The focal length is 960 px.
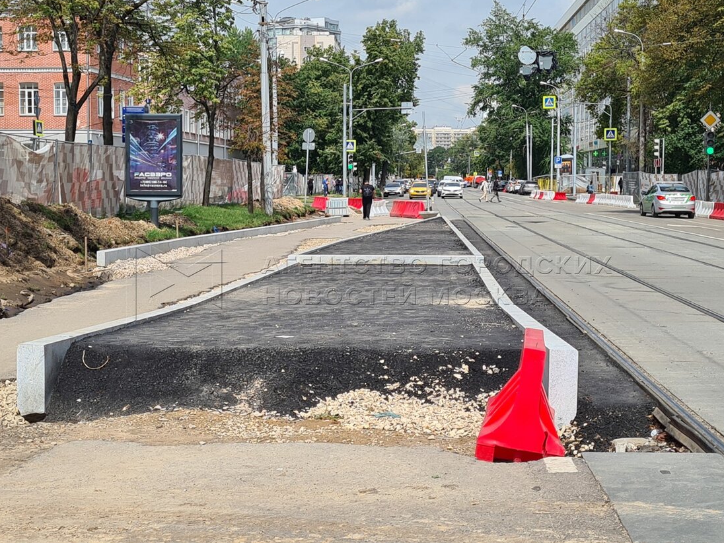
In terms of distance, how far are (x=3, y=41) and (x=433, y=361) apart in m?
54.7

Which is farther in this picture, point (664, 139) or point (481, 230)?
point (664, 139)

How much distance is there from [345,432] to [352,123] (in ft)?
223

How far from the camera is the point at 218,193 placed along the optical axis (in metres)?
37.3

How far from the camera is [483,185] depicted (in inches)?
2642

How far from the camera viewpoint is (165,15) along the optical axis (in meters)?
28.3

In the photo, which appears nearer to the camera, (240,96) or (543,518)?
(543,518)

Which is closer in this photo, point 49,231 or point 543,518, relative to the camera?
point 543,518

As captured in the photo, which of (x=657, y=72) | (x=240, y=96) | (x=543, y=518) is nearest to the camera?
(x=543, y=518)

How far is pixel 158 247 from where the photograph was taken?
21148mm

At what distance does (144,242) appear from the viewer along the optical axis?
21.7m

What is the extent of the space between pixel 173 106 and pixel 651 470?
30.9m

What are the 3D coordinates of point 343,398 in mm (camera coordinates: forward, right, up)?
(7490, -142, -986)

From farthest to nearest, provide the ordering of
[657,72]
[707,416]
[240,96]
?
1. [657,72]
2. [240,96]
3. [707,416]

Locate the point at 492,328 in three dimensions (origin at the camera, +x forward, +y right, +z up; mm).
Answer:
(9346, 1270, -556)

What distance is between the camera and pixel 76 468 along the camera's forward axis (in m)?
5.88

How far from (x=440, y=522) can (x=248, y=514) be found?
0.96 metres

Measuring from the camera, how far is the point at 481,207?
53917 mm

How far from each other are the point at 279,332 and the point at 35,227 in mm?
10073

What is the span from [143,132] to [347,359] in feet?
58.5

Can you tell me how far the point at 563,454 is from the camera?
6.08 metres

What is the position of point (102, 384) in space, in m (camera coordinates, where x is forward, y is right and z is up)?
(7.72, -2.08, -0.91)

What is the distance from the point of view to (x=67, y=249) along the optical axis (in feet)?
59.2
